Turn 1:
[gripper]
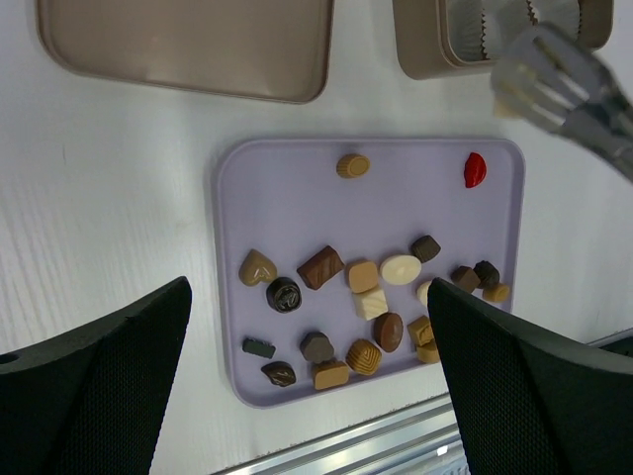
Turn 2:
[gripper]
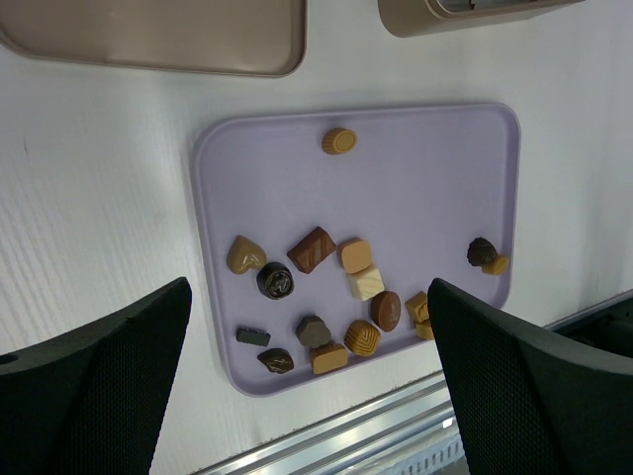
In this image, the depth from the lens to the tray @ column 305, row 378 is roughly 33.4 cm.
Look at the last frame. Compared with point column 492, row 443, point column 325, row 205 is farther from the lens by 21.6 cm.
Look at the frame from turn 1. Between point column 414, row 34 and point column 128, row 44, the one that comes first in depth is point column 128, row 44.
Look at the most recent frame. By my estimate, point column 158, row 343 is 11.8 cm from the camera.
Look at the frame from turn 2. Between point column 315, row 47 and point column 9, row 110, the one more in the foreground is point column 9, row 110.
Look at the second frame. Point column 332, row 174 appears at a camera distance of 31.0 cm.
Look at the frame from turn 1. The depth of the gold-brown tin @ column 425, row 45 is 29.0 cm.
